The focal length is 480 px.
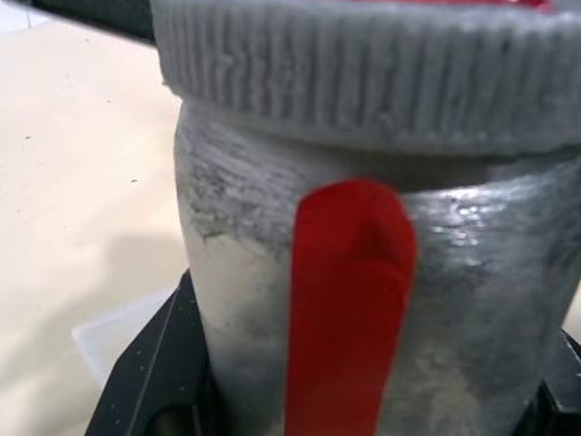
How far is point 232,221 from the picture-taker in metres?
0.055

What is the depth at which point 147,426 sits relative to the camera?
2.19 inches

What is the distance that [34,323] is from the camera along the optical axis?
240 millimetres

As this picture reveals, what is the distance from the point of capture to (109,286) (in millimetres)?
269

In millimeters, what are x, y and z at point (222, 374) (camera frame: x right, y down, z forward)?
(-8, 20, 60)

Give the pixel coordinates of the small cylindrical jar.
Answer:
(405, 304)

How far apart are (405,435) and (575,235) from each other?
0.031 m

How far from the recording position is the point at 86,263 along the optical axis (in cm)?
28.2

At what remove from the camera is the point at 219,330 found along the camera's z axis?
2.25 inches

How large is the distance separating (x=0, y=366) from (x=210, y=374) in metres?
0.201

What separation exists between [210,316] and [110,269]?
0.242m

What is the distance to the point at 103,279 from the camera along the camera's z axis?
27.3cm

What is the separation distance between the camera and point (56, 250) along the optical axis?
0.288 m

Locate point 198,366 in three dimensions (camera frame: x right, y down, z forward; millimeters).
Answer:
(-12, 19, 61)
